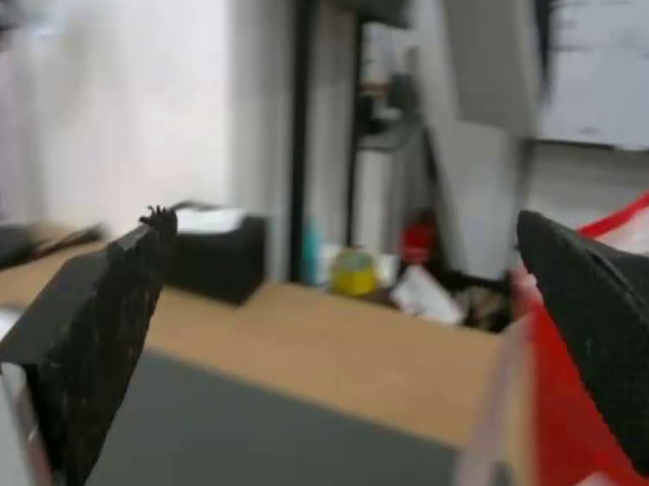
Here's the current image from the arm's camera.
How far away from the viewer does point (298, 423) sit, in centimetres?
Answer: 52.6
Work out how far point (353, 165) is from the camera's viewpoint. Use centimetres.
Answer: 146.0
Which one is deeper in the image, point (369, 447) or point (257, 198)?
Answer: point (257, 198)
